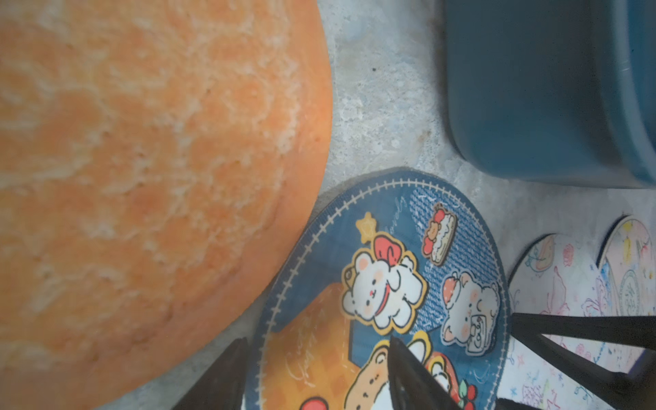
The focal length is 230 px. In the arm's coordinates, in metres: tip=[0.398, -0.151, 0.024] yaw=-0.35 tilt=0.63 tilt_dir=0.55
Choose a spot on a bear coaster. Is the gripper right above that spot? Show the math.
Bear coaster: pixel (393, 267)
Where the gripper would land: (315, 333)
Error right in the image ≈ 0.043 m
Error up in the image ≈ 0.023 m
Image right, in the arm's axes = (cos(yaw), sin(yaw)) = (cos(-0.35), sin(-0.35)) = (0.939, -0.343)
Image up, in the arm's axes = (-sin(yaw), cos(yaw)) = (0.343, 0.939)
Move = error right · image right + error up · image up = 0.043 · (0.939, -0.343) + 0.023 · (0.343, 0.939) = (0.048, 0.007) m
Goal = tip + move = (0.398, -0.151) + (0.048, 0.007) = (0.446, -0.144) m
Length of the move = √(0.048² + 0.007²) = 0.049 m
Lined up (within 0.02 m)? 0.049 ≥ 0.02, so no
